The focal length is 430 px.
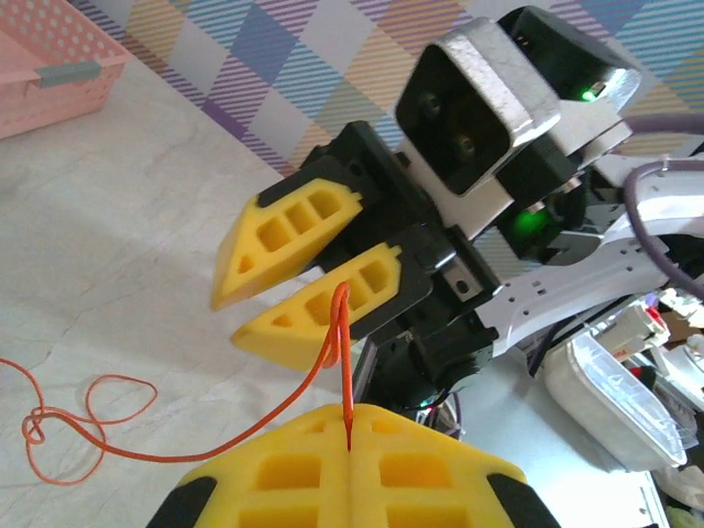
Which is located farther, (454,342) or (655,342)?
(655,342)

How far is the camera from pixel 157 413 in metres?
0.343

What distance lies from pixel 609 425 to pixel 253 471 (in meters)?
0.799

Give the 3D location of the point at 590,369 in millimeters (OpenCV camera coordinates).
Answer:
(403, 171, 706)

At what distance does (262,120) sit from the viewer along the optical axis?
740mm

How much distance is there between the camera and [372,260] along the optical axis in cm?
15.7

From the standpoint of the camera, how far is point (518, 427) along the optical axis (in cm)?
62.3

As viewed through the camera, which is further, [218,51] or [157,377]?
[218,51]

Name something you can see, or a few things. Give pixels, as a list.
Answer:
- orange strand (331, 354)

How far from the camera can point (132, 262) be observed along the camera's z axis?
42.1 cm

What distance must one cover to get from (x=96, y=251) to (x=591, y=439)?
2.580 ft

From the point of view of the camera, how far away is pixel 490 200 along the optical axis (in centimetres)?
16.0

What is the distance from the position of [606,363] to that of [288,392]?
595 millimetres

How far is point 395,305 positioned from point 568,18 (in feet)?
1.932

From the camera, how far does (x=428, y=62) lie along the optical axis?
0.434 ft

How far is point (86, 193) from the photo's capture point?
17.36 inches

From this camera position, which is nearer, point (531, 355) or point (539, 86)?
point (539, 86)

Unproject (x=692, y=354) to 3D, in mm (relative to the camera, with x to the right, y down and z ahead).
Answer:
(956, 246, 1179)
